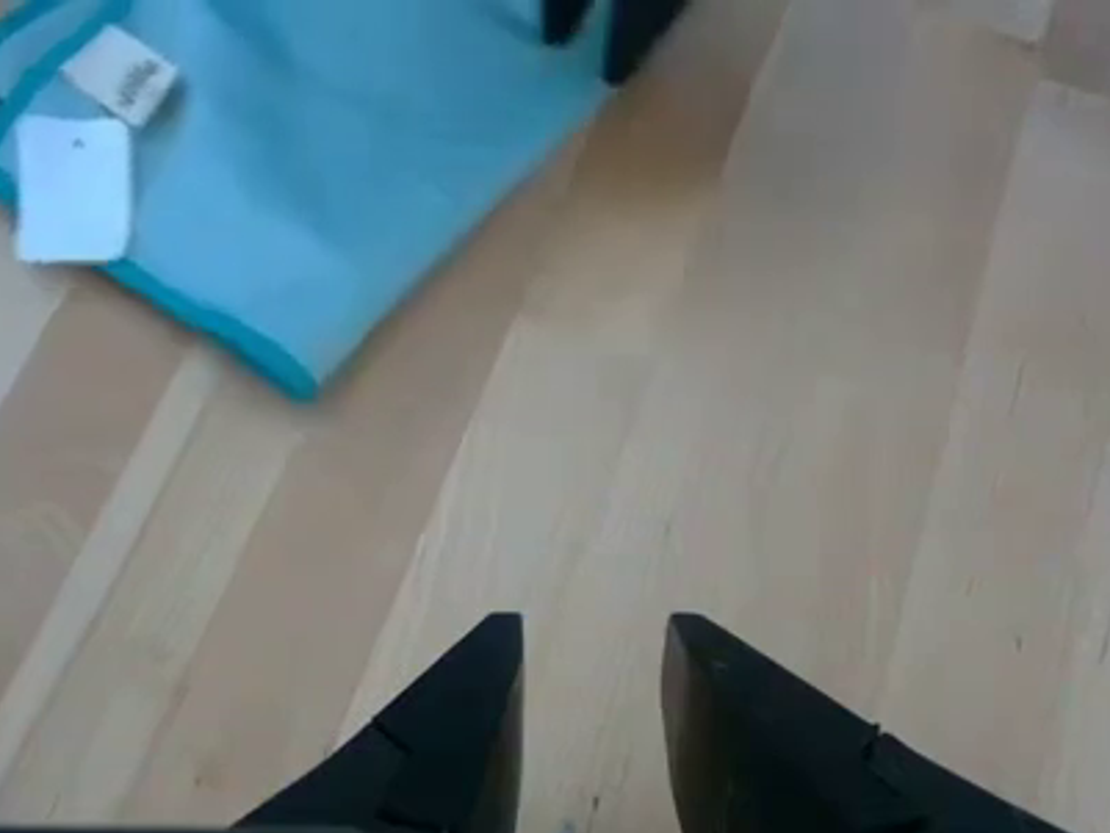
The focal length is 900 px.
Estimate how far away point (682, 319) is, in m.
0.289
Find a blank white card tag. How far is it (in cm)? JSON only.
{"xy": [73, 153], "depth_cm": 30.4}
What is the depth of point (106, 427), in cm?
27.8
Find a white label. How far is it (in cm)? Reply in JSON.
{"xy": [114, 70], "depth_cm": 31.7}
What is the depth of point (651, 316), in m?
0.290
